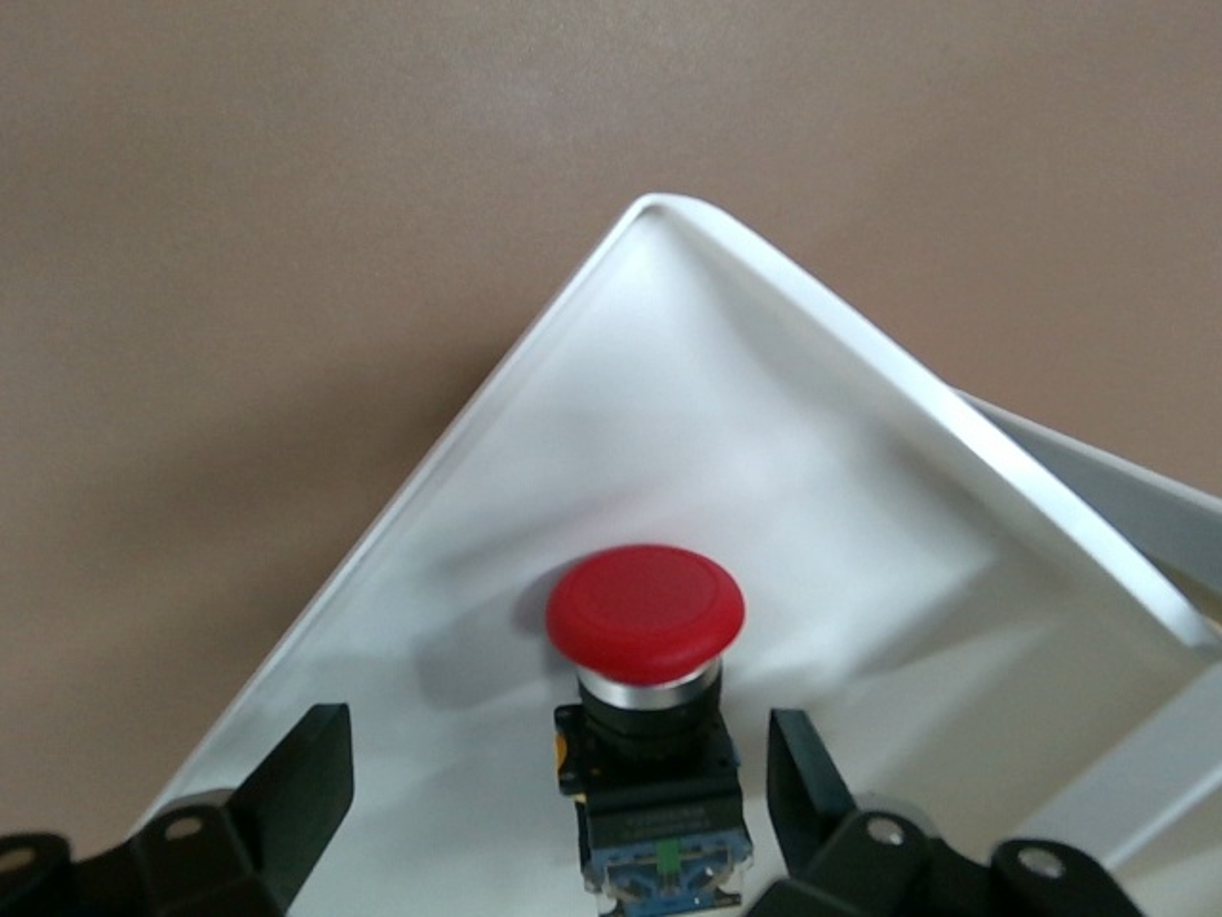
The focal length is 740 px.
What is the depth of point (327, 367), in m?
0.290
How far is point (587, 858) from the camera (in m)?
0.179
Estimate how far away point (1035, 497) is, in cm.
14.3
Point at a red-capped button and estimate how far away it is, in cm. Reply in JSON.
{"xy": [642, 612], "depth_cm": 16.8}
